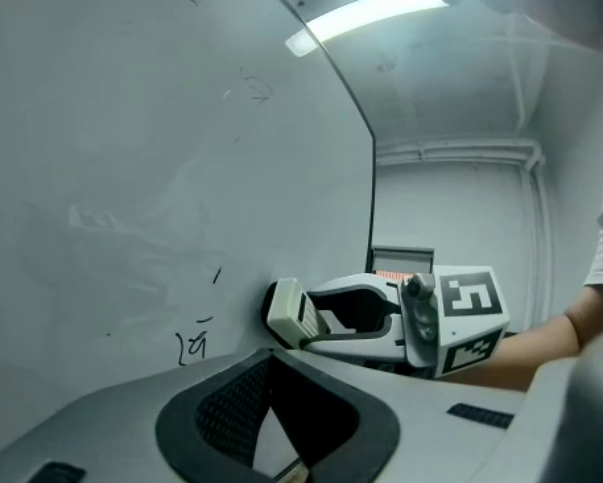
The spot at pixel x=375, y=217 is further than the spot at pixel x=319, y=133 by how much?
About 227.2 centimeters.
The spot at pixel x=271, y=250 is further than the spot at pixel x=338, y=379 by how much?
About 14.8 centimeters.
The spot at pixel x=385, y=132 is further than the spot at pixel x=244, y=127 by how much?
About 222.8 centimeters.
